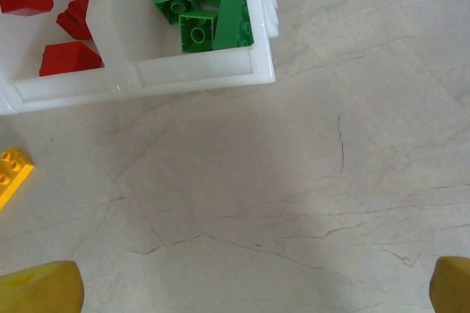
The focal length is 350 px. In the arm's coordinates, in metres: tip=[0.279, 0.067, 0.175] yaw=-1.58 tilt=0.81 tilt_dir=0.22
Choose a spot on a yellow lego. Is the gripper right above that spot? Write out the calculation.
Yellow lego: at (8, 173)
Spot straight below the gripper: (311, 268)
Gap right in the picture: about -0.273 m
Gap up in the picture: about 0.085 m
Picture right, in the arm's axes = (cos(yaw), sin(yaw)) = (cos(-1.58), sin(-1.58)) = (-0.009, -1.000)
Picture up, in the arm's axes = (-sin(yaw), cos(yaw)) = (1.000, -0.009)
Move = gap right * picture right + gap up * picture up = -0.273 * (-0.009, -1.000) + 0.085 * (1.000, -0.009) = (0.087, 0.272) m
Goal = tip + move = (0.279, 0.067) + (0.087, 0.272) = (0.366, 0.339) m
Distance to move = sqrt(0.087^2 + 0.272^2) = 0.286 m
Lined up (within 0.02 m)? 0.286 >= 0.02, so no
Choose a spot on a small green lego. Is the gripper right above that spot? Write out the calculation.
Small green lego: at (197, 23)
Spot straight below the gripper: (311, 268)
Gap right in the picture: about -0.078 m
Gap up in the picture: about 0.193 m
Picture right, in the arm's axes = (cos(yaw), sin(yaw)) = (cos(-1.58), sin(-1.58)) = (-0.009, -1.000)
Picture up, in the arm's axes = (-sin(yaw), cos(yaw)) = (1.000, -0.009)
Move = gap right * picture right + gap up * picture up = -0.078 * (-0.009, -1.000) + 0.193 * (1.000, -0.009) = (0.194, 0.076) m
Goal = tip + move = (0.279, 0.067) + (0.194, 0.076) = (0.473, 0.143) m
Distance to move = sqrt(0.194^2 + 0.076^2) = 0.208 m
Lined up (within 0.02 m)? 0.208 >= 0.02, so no
